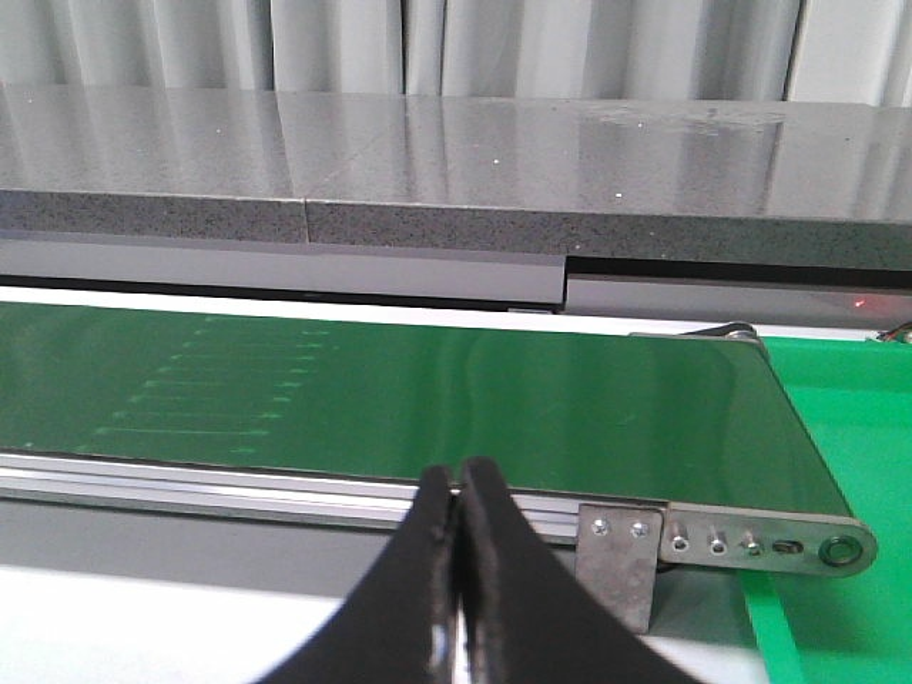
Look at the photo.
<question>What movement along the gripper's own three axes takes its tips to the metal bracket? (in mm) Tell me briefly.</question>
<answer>Go 66 mm right, 116 mm down and 148 mm forward.</answer>
